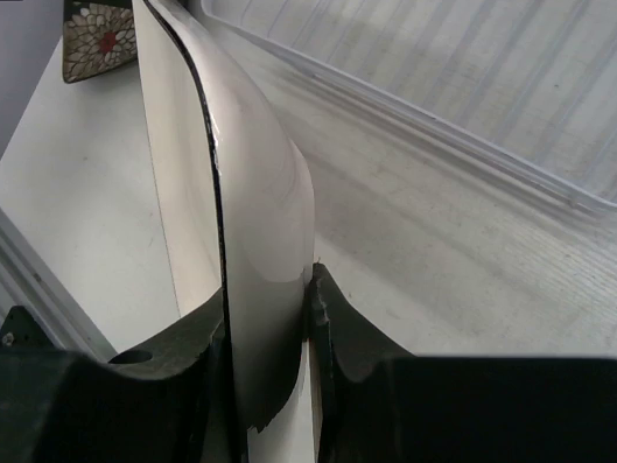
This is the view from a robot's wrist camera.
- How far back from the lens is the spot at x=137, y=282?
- 0.473 m
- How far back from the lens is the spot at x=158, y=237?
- 0.466 m
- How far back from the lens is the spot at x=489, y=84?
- 0.335 m
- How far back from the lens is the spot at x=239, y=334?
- 0.094 m
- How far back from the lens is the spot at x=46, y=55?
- 0.615 m
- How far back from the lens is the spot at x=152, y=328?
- 0.456 m
